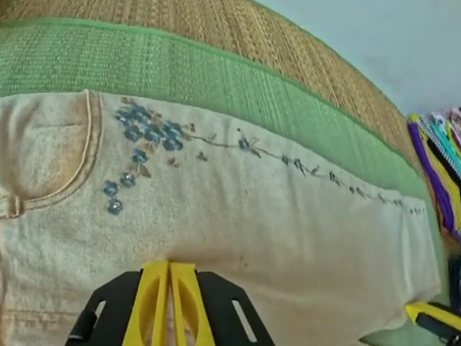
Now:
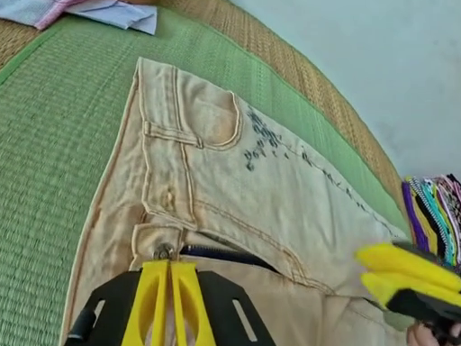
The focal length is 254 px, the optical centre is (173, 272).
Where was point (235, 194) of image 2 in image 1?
[79, 270]
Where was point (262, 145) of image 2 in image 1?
[144, 159]
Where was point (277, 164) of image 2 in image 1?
[179, 179]
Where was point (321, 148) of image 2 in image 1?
[275, 122]
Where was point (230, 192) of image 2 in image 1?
[70, 271]
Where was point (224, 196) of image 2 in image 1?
[59, 283]
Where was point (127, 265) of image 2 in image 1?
out of view
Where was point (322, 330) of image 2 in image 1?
out of view
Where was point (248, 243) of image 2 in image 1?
out of view
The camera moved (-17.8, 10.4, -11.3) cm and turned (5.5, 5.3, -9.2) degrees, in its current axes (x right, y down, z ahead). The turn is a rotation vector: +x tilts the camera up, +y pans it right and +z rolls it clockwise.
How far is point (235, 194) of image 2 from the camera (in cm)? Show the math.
Same point in image 1: (79, 270)
Lens distortion: small
Without the rotation = (79, 270) rotated by (-5.5, -5.3, 9.2) degrees = (51, 277)
Shift in x = 51 − 235 = -184 px
Pixels from centre = 51 − 173 = -122 px
Depth = (focal length × move right − pixels from centre × move ahead) ÷ shift = (254 × (-17.8) − (-122) × (-11.3)) ÷ (-184) = (-4521.2 − 1378.6) ÷ (-184) = -5899.8 ÷ (-184) = 32.1 cm
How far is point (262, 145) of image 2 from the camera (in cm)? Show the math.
Same point in image 1: (144, 159)
Lens distortion: too large to triangulate
Estimated depth ≈ 35.7 cm
